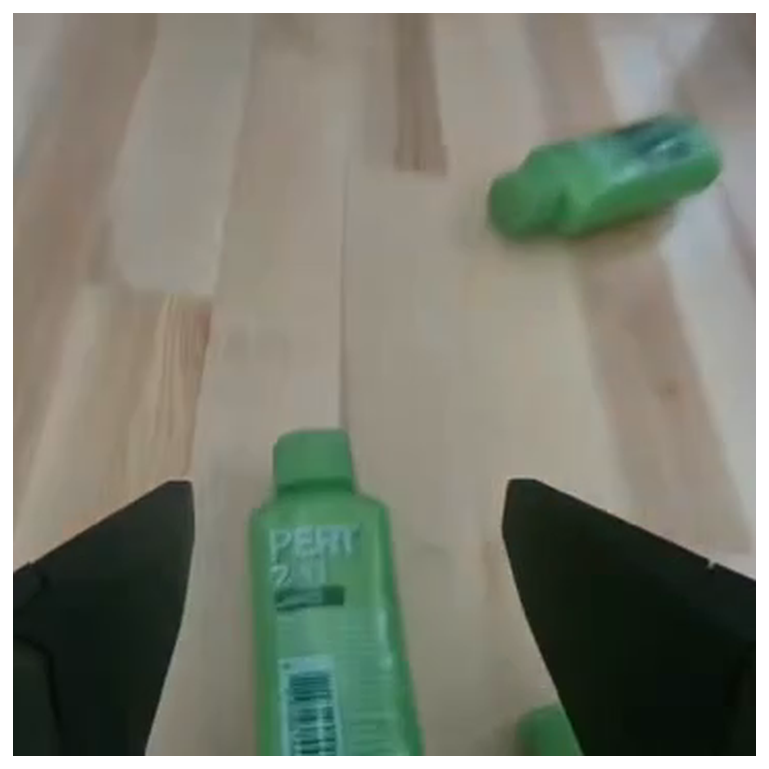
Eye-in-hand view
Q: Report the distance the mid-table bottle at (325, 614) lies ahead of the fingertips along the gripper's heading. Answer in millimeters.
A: around 33 millimetres
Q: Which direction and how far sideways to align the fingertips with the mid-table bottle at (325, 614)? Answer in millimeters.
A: left by 4 millimetres
